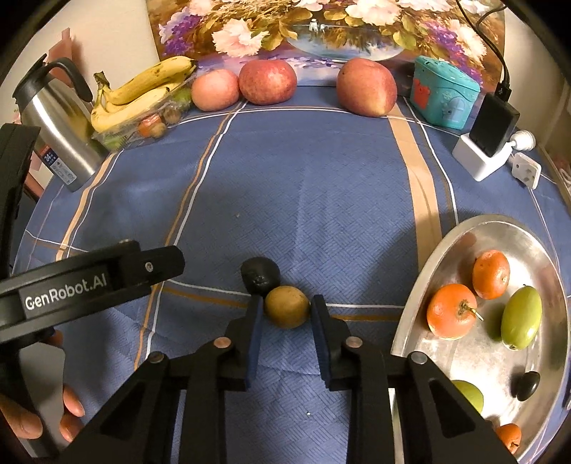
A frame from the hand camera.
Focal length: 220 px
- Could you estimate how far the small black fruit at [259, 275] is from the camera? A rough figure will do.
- Approximately 13 cm.
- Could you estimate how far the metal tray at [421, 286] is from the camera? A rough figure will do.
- Approximately 10 cm.
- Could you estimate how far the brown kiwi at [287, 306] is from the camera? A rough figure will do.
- Approximately 12 cm.
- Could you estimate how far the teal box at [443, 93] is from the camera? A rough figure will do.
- Approximately 16 cm.
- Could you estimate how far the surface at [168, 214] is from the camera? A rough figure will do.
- Approximately 19 cm.
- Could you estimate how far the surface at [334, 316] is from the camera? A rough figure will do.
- Approximately 13 cm.
